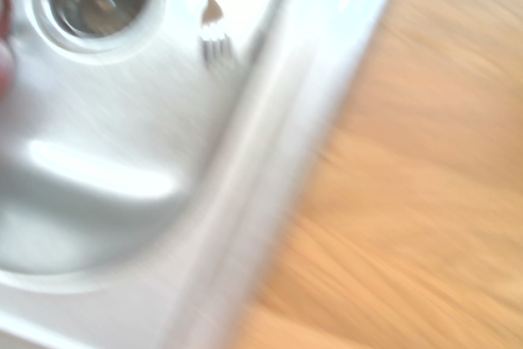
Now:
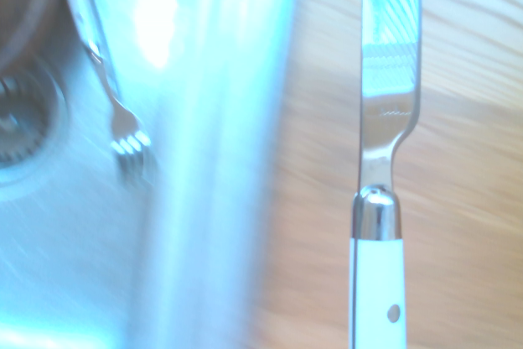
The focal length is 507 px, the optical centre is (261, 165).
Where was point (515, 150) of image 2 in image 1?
out of view
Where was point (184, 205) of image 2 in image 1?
[257, 102]
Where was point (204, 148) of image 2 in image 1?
[282, 53]
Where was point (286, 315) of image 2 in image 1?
[334, 210]
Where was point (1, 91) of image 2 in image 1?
out of view
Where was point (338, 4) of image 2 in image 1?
out of view
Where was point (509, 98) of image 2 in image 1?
out of view
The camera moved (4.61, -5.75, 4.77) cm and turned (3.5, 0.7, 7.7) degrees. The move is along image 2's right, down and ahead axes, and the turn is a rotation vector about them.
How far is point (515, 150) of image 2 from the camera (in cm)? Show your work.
In image 1: out of view, so can't triangulate
Depth: about 39.6 cm
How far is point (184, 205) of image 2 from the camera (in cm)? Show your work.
In image 1: (257, 102)
Lens distortion: small
Corrected for the turn = (257, 102) rotated by (-3.5, -0.7, -7.7) degrees = (245, 135)
Disparity in y = 135 - 205 = -70 px
Pixels from centre = 135 - 165 = -30 px
Depth = (focal length * move down - pixels from centre * move ahead) / disparity = (507 * (-5.75) - (-30) * 4.77) / (-70) = (-2915.25 - (-143.1)) / (-70) = -2772.15 / (-70) = 39.6 cm
